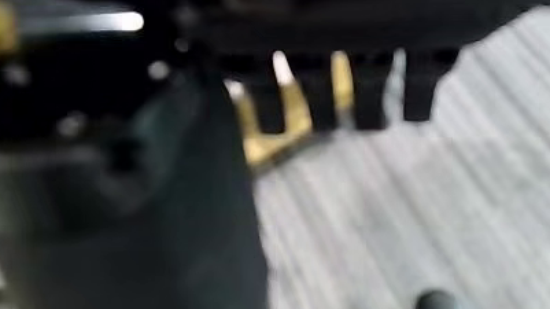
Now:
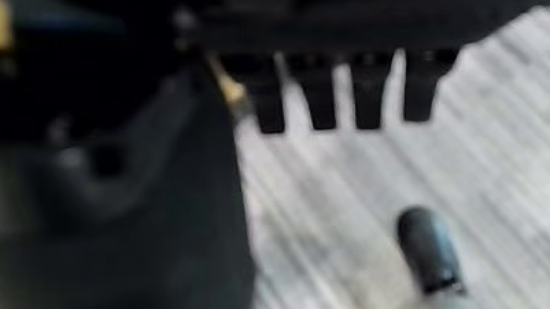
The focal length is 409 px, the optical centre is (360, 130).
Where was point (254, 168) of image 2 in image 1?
[275, 217]
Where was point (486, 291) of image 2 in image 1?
out of view
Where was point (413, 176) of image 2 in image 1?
[439, 257]
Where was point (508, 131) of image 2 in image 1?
[542, 227]
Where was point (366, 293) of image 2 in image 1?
out of view
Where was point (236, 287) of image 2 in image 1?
on the gripper
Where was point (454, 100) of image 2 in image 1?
[491, 187]
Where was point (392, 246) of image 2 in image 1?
out of view
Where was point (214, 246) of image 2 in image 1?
on the gripper
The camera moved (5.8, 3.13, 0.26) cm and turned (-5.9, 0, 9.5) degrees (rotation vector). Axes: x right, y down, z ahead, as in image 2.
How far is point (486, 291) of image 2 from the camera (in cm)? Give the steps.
In image 1: out of view, so can't triangulate
Estimated depth ~ 53.9 cm
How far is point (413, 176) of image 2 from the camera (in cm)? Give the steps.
In image 1: (439, 257)
Lens distortion: small
Without the rotation = (439, 257) rotated by (5.9, 0, -9.5) degrees = (453, 198)
Disparity in x = 453 - 413 = 40 px
Pixels from centre = 453 - 360 = 93 px
Depth = (focal length * move right - pixels from centre * move ahead) / disparity = (409 * 5.8 - 93 * 0.26) / 40 = (2372.2 - 24.18) / 40 = 2348.02 / 40 = 58.7 cm
